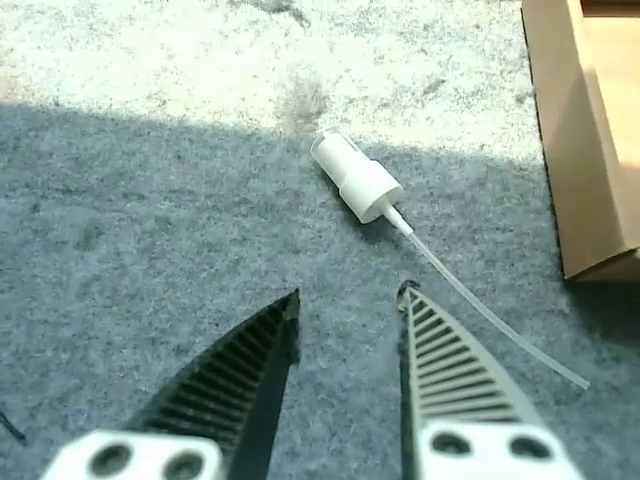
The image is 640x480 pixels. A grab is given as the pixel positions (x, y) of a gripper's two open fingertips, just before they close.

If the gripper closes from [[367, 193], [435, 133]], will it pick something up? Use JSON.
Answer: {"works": false, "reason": "finger_hits_object"}

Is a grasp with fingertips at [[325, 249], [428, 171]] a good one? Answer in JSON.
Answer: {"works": true}

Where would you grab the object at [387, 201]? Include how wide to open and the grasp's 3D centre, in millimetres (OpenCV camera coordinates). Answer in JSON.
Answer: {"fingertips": [[334, 234], [409, 174]], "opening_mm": 44, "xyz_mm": [24, -16, 197]}

